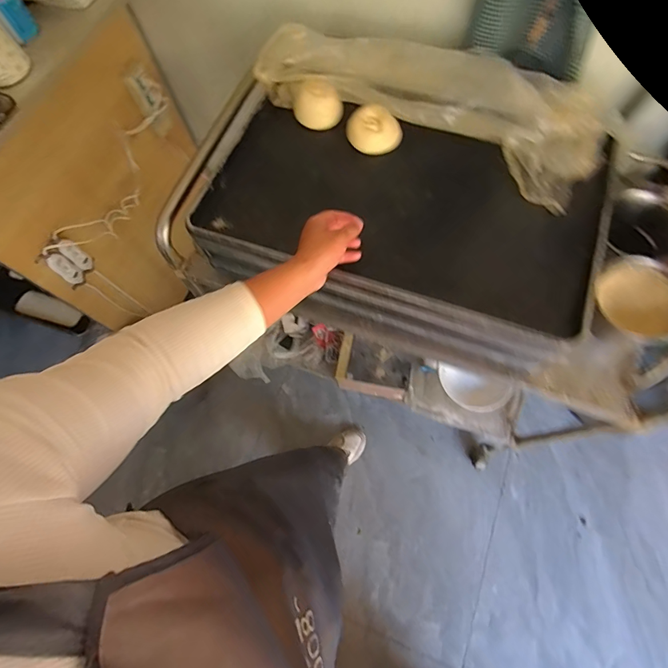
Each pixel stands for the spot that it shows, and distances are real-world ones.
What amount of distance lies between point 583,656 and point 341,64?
5.085ft

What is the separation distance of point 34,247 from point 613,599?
1731 mm

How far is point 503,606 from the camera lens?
3.594 ft

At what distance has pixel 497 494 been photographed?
1.20 meters

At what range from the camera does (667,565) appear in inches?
45.70

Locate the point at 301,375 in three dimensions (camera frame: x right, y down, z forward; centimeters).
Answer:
(-10.8, 13.6, 129.3)

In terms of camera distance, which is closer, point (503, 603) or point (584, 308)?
point (584, 308)

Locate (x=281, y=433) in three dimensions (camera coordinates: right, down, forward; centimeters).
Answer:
(-17.1, 32.4, 128.4)

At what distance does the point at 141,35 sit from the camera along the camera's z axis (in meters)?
0.85

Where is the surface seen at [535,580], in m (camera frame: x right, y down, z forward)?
(0.572, 0.701, 1.118)

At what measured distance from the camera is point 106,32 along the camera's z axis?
2.595 ft

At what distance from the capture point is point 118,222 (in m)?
1.01

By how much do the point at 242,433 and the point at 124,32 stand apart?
1068 mm

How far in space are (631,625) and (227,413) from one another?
4.323 feet

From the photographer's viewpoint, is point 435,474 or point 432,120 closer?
point 432,120

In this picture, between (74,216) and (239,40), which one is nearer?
(74,216)

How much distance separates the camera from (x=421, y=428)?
1262mm

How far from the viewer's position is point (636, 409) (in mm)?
570

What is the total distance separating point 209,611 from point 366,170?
24.78 inches

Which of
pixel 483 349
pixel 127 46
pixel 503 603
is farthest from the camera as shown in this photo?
pixel 503 603

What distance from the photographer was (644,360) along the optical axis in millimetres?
590

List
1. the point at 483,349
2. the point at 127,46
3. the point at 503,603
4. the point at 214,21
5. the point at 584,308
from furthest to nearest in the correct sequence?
the point at 503,603 > the point at 214,21 > the point at 127,46 > the point at 483,349 > the point at 584,308

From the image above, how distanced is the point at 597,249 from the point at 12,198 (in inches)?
40.03
